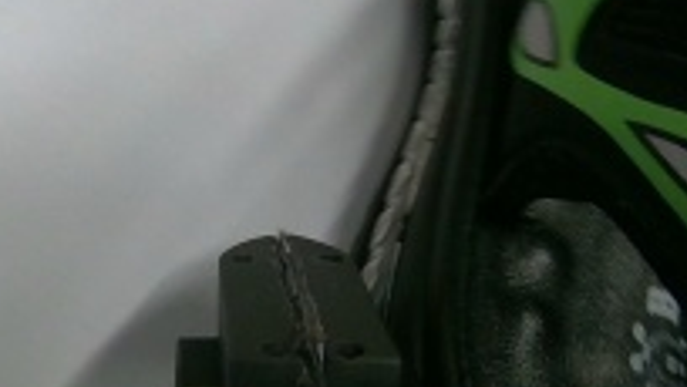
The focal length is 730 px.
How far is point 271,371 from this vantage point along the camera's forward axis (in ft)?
0.254

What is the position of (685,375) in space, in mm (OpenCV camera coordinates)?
(50, 28, 118)

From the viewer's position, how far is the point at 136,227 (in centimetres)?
12.4

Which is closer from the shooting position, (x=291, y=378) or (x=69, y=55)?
(x=291, y=378)

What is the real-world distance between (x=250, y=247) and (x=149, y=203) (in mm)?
20

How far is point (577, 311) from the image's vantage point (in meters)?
0.118

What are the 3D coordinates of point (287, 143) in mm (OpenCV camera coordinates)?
(-11, -9, 139)

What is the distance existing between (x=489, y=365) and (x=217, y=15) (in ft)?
0.276

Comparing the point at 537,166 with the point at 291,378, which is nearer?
the point at 291,378

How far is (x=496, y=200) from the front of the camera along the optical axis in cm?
11.9

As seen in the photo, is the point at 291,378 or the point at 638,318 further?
the point at 638,318

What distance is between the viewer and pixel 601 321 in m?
0.118

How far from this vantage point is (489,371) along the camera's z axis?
0.350 ft

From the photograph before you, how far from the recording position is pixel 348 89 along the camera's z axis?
0.147m

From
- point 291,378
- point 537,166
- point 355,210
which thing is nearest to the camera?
point 291,378

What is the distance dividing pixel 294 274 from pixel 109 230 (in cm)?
4.3

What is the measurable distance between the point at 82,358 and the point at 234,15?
7.3cm

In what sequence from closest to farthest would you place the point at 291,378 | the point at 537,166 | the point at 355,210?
the point at 291,378 < the point at 537,166 < the point at 355,210

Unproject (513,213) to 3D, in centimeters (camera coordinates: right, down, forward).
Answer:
(2.6, 0.3, 12.0)

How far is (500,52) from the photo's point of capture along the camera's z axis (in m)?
0.122

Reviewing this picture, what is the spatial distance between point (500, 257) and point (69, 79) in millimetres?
82

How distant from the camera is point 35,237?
0.388ft

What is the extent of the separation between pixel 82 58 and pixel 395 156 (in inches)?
2.43
